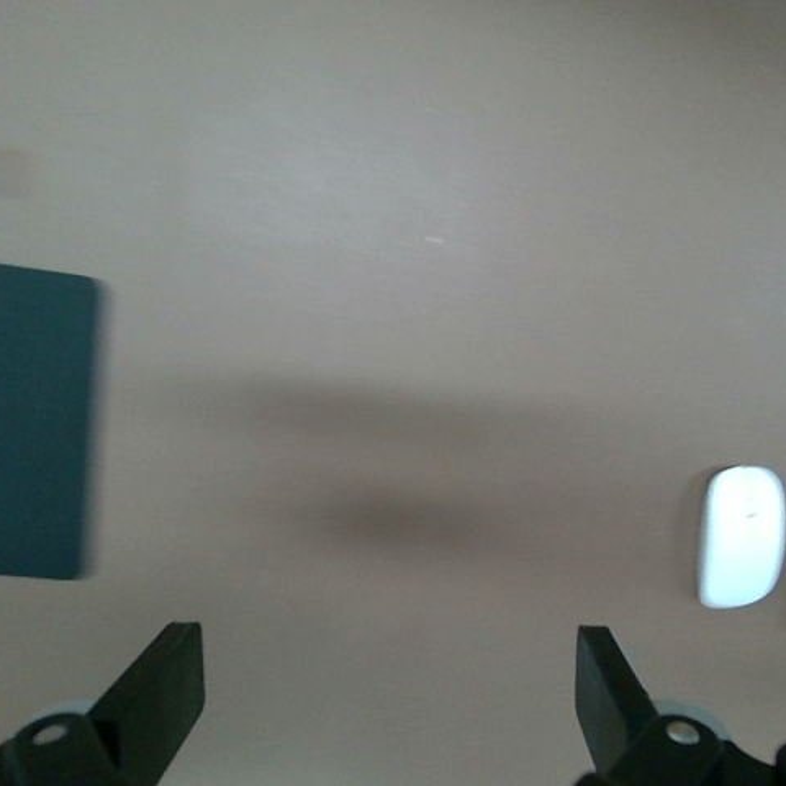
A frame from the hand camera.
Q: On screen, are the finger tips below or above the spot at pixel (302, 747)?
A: above
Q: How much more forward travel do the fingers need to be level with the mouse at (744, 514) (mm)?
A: around 291 millimeters
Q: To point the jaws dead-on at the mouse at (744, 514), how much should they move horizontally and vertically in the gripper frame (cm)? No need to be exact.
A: 24 centimeters right, then 5 centimeters down
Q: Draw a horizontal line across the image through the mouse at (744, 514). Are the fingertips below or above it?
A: below
